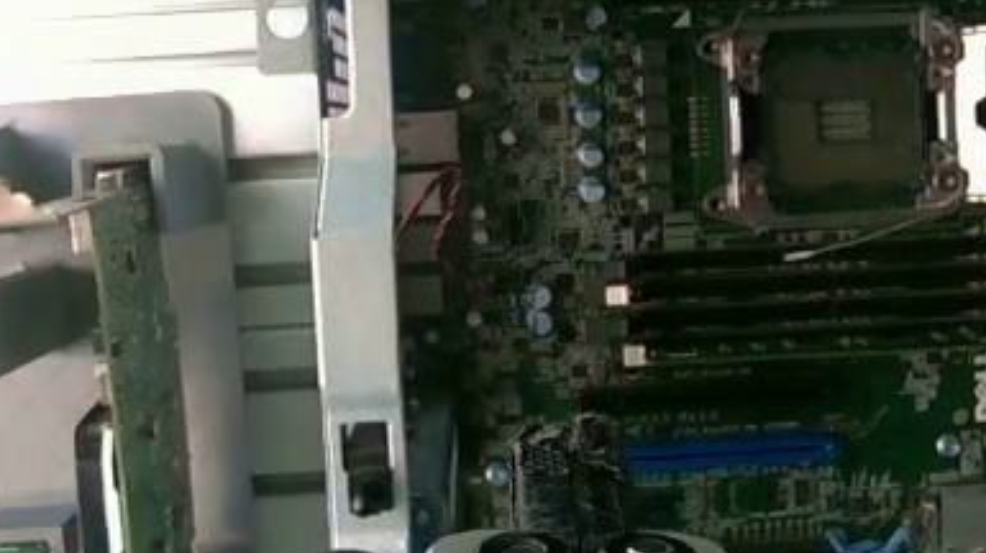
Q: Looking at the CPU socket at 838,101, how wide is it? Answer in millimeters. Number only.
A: 82
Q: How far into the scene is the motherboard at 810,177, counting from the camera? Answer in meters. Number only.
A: 0.359
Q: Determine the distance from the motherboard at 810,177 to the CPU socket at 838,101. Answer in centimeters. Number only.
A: 2.9
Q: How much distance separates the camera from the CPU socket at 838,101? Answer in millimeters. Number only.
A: 359
